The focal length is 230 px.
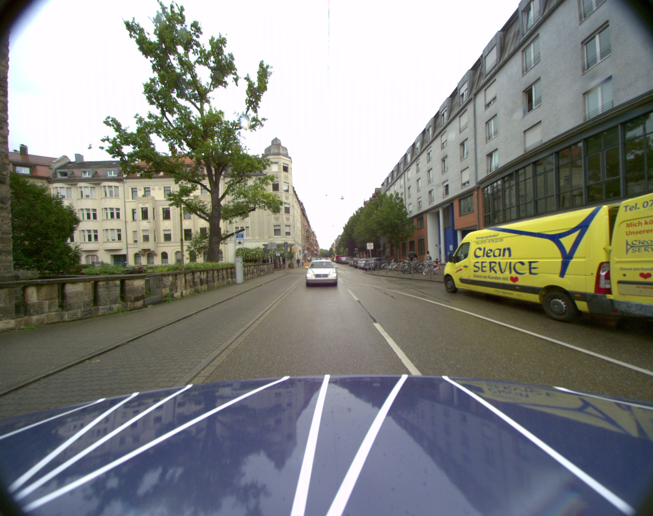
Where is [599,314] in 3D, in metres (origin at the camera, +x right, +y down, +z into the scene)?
(5.07, 1.01, 4.27)

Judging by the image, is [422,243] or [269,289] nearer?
[269,289]

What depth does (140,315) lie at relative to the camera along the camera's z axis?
7.04 meters

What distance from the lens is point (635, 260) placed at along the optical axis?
3.81 meters

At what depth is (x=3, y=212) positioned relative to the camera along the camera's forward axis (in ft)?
22.4

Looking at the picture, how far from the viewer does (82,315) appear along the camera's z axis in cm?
595

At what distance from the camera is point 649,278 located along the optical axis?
3641mm

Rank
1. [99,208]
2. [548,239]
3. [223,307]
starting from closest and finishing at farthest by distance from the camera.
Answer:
[548,239] → [223,307] → [99,208]

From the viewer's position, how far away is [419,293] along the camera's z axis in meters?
10.3

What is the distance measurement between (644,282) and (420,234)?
31.7 meters

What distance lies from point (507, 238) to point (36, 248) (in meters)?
18.9

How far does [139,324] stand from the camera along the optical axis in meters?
6.01

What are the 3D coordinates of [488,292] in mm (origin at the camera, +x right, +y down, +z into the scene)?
(5106, 1027, 7297)

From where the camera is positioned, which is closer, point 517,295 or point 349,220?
point 517,295

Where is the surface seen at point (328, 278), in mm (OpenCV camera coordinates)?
(64, 975, 12840)

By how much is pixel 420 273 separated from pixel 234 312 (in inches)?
588

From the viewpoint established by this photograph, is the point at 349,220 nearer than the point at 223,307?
No

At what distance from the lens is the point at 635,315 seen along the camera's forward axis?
3810mm

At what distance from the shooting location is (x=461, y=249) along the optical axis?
28.8ft

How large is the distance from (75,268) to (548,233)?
18.9 metres

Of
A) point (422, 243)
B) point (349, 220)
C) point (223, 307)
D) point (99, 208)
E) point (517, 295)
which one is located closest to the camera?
point (517, 295)

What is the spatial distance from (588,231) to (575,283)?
1065 millimetres

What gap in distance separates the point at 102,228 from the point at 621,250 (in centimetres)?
5434
